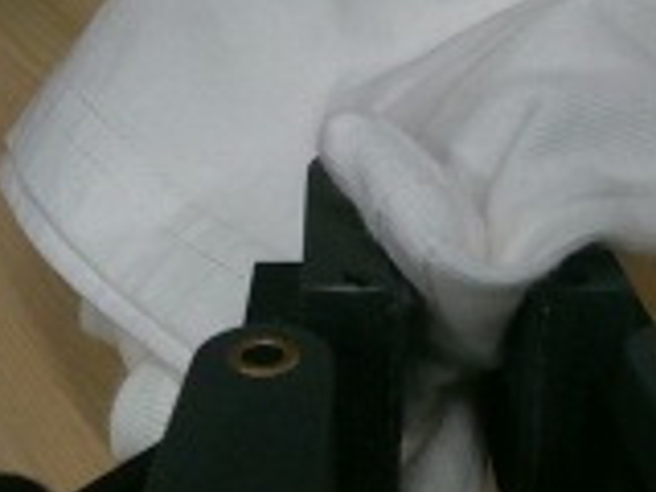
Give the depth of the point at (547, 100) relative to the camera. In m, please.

0.089 m.

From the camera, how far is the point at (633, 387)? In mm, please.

68 mm.

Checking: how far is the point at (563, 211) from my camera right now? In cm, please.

8.4 cm.

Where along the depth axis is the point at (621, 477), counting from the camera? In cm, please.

7.4 cm.

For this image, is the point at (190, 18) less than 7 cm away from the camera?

No.

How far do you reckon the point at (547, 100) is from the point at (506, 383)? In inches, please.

1.1 in.

